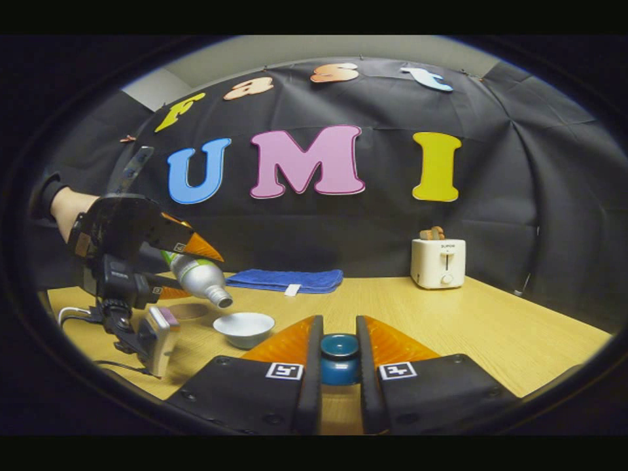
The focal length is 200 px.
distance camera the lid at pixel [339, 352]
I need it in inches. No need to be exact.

4 in.

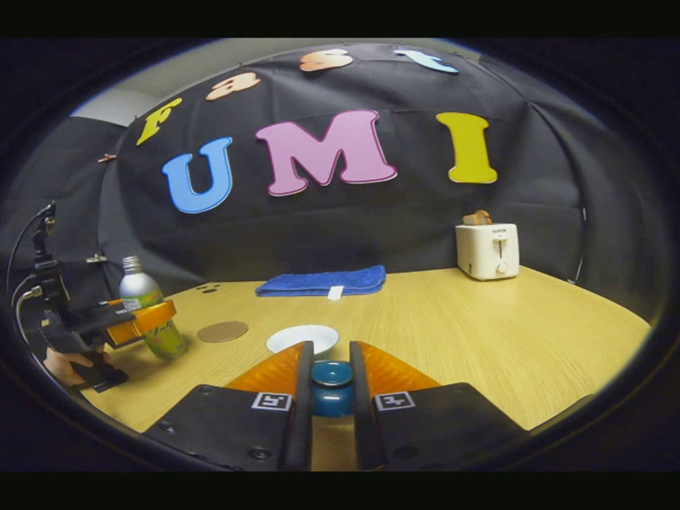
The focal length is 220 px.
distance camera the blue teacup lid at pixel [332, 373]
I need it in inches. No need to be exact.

4 in.

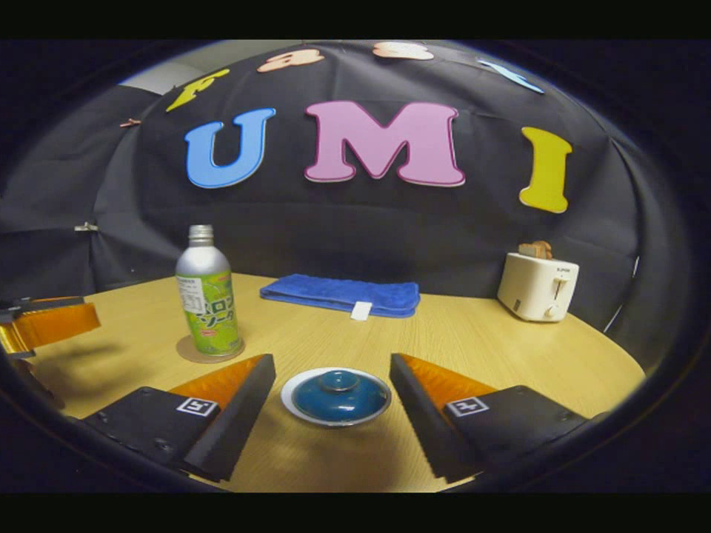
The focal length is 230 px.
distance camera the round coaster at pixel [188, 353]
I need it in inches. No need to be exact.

8 in.

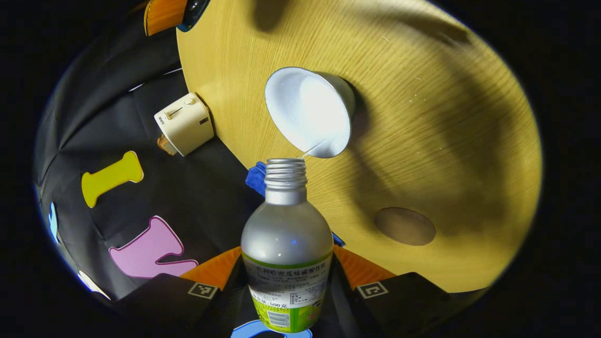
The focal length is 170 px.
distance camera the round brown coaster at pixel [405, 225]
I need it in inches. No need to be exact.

7 in.

